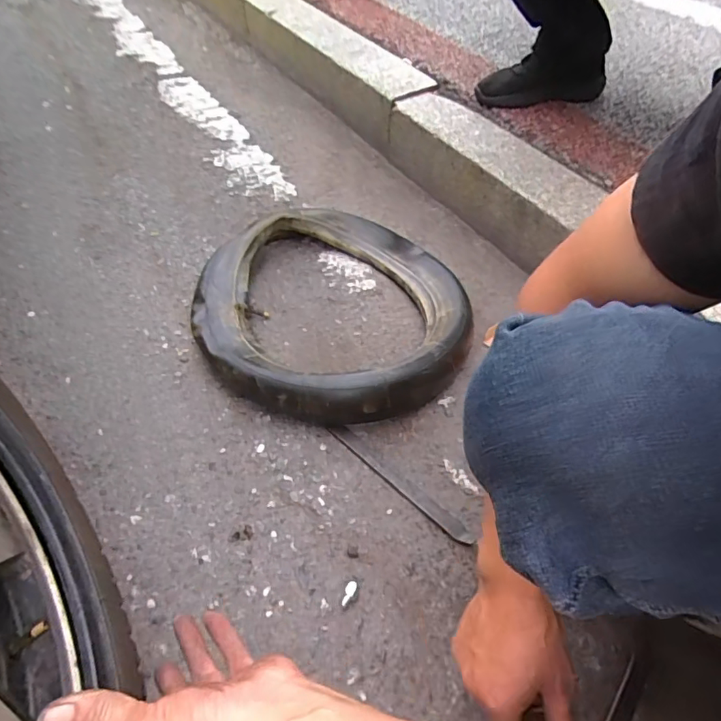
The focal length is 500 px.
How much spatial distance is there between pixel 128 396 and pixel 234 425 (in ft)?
0.497

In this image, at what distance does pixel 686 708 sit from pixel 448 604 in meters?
0.229

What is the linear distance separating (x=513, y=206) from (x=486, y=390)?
648mm

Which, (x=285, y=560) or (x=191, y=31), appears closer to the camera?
(x=285, y=560)

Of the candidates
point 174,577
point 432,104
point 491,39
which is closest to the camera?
point 174,577

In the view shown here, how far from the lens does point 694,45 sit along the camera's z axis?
3.769 feet

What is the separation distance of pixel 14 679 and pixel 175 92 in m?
1.338

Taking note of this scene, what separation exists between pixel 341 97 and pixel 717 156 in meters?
1.047

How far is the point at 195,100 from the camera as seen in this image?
124.6 cm

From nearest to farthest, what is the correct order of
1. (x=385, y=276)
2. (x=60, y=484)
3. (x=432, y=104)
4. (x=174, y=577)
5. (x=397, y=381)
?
1. (x=60, y=484)
2. (x=174, y=577)
3. (x=397, y=381)
4. (x=385, y=276)
5. (x=432, y=104)

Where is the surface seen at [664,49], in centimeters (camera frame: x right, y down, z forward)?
(68.5, -70.2, 112.5)

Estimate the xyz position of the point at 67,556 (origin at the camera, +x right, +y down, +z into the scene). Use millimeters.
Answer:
(-206, 137, 349)

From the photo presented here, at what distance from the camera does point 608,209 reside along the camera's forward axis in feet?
1.062

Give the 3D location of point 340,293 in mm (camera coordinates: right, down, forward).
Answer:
(-33, -109, 808)

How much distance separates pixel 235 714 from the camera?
10.02 inches

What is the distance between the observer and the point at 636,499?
0.202 metres

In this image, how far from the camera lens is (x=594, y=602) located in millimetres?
259

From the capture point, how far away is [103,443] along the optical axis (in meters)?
0.612

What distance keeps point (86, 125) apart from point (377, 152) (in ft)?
2.304

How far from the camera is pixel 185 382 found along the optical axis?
0.679 meters

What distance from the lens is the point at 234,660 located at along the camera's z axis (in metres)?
0.353

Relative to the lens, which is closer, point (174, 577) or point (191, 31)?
point (174, 577)

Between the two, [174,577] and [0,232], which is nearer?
[174,577]
